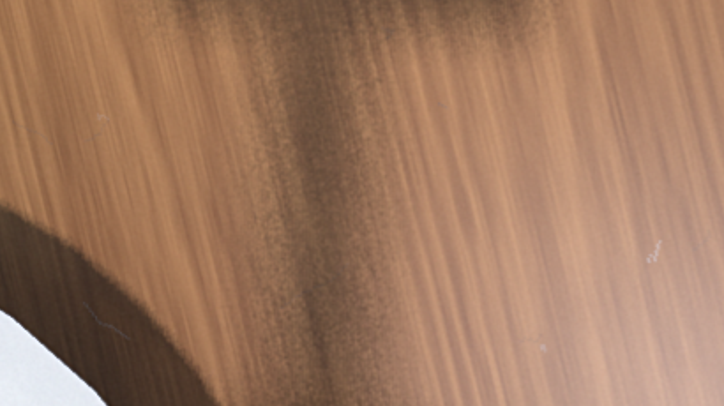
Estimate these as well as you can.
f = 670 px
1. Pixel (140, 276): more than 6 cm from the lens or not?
Yes.
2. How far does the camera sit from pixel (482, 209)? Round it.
10 cm.
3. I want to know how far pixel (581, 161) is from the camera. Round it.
10 cm.
